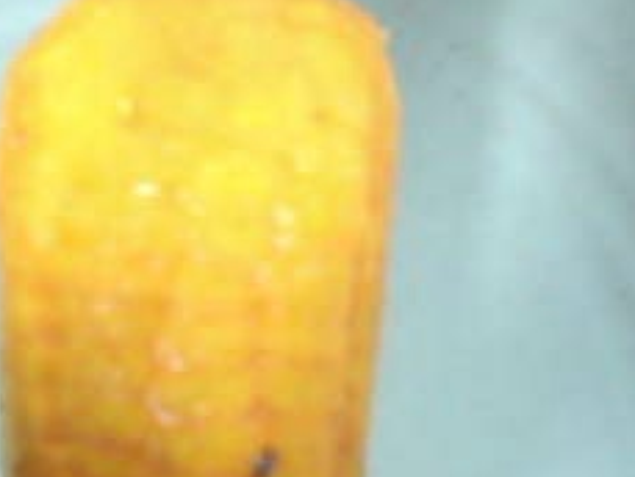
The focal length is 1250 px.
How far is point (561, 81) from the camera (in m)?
0.164
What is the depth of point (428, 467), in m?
0.172
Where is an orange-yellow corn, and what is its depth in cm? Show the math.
Position in the image: (195, 145)
Opposite edges: (6, 468), (359, 468)
Apparent span = 359 - 6 = 353 px
True span ≈ 2.9 cm
Depth = focal length · true span / apparent span = 1250 · 2.9 / 353 = 10.3 cm
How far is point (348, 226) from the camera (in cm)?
9.8
